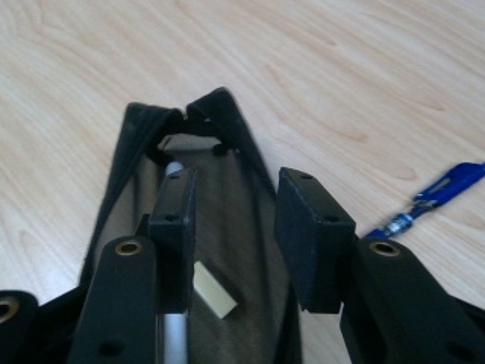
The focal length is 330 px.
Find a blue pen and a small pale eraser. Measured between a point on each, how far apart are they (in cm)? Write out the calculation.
Blue pen: at (432, 199), depth ≈ 20.9 cm
Small pale eraser: at (214, 293), depth ≈ 20.0 cm
Difference in the image plane ≈ 15.1 cm
Depth difference = 20.9 − 20.0 = 0.9 cm
Total distance = √(difference in the image plane² + depth difference²) = √(15.1² + 0.9²) = 15.1 cm
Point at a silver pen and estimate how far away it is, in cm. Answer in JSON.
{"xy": [173, 334], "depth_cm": 18.8}
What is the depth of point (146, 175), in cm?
23.6
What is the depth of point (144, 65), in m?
0.281
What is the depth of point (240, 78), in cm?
27.0
